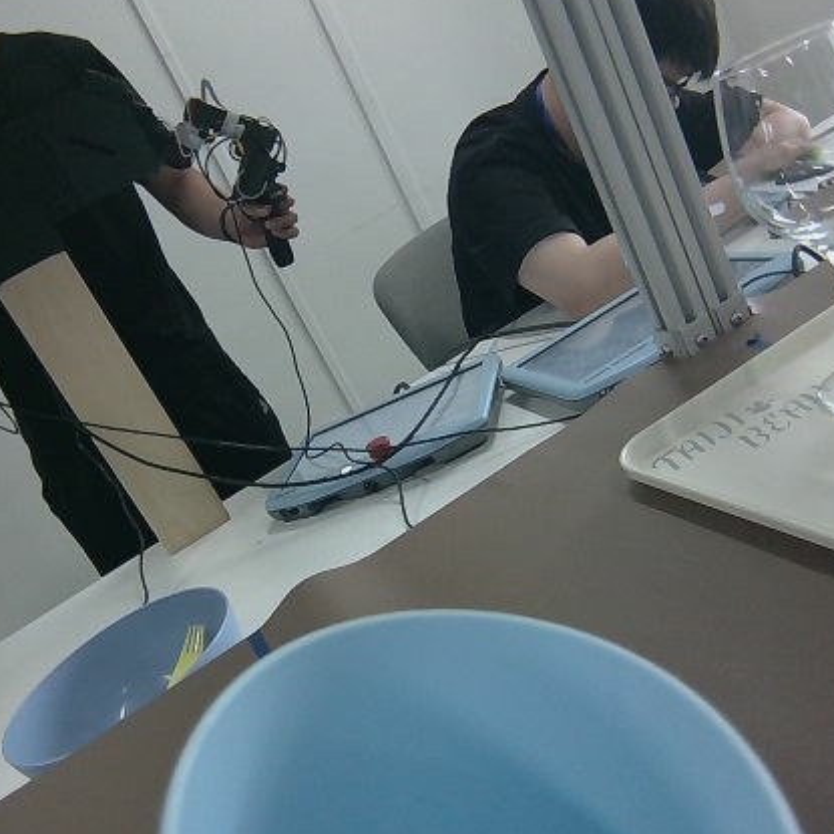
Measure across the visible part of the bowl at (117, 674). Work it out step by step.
Actual size: about 19.4 cm
Opposite edges: (3, 747), (225, 599)
Apparent size = sqrt((225 - 3)^2 + (747 - 599)^2) = 267 px
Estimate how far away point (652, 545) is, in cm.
49.4
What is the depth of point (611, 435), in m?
0.631
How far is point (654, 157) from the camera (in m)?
0.643
